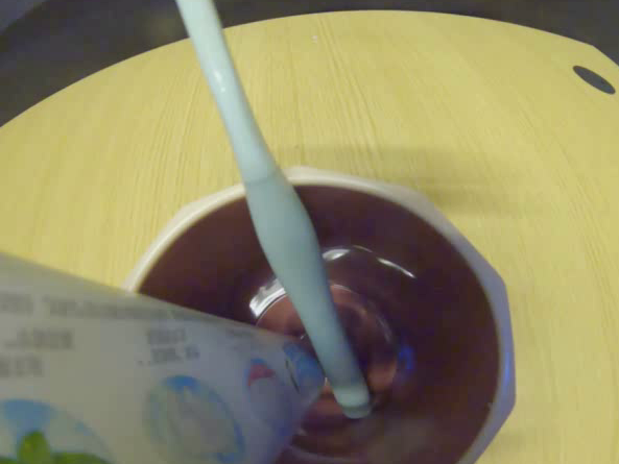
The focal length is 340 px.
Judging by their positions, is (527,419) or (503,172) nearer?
(527,419)

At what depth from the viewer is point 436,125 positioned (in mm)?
234

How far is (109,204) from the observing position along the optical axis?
0.701 ft

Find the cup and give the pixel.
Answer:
[474, 319]

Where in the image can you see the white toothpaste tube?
(36, 403)

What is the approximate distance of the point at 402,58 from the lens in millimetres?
281

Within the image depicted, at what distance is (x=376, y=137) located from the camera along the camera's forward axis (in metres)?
0.231

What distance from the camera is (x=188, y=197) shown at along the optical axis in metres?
0.208

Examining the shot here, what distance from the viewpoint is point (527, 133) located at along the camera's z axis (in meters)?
0.228

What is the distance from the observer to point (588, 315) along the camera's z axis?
153 millimetres

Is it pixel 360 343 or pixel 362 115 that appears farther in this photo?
pixel 362 115

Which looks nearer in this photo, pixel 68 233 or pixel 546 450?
pixel 546 450

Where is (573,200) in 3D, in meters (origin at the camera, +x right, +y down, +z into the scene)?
(0.184, -0.039, 0.192)

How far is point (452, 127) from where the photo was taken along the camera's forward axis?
233 mm

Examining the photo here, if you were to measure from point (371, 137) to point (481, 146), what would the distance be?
0.080 metres

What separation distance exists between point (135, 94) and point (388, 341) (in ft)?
1.061

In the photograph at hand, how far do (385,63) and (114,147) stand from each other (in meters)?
0.243

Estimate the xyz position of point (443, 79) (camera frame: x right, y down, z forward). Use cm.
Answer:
(11.4, -16.2, 26.4)

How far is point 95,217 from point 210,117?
11.7 centimetres

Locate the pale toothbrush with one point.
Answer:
(277,203)
